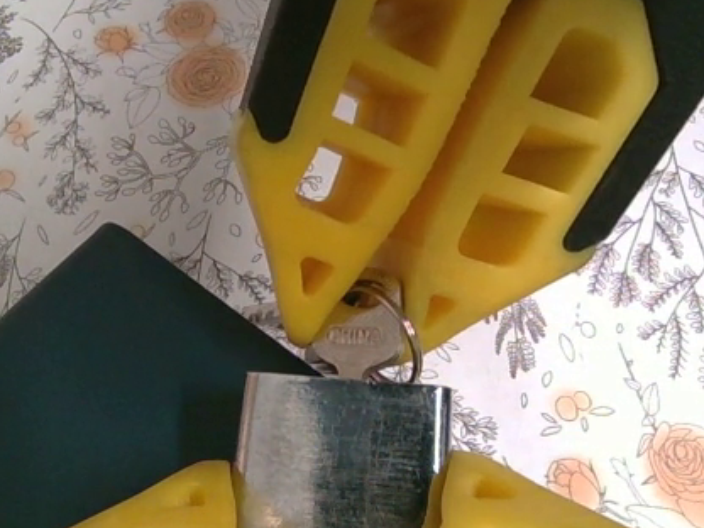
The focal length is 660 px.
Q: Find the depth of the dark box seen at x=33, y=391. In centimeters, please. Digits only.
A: 10.9
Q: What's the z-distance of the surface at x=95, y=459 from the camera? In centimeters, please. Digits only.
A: 10.3
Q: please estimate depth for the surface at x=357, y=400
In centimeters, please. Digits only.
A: 8.9
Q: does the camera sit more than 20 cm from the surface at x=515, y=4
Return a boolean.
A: False
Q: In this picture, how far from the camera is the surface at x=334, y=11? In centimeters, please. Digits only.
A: 7.9
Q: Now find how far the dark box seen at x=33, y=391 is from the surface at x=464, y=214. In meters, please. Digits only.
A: 0.077
